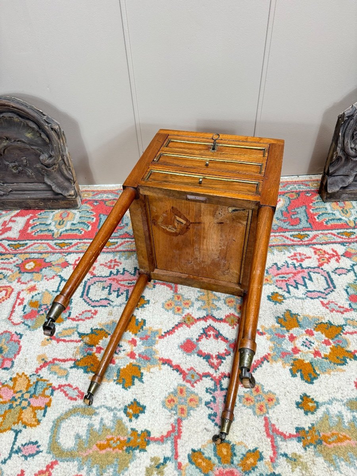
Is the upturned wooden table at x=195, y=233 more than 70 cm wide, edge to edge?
no
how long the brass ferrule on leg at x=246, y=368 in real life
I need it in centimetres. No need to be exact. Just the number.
8
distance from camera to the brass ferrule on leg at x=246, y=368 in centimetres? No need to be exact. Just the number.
82
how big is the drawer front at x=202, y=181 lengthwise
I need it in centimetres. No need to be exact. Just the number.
29
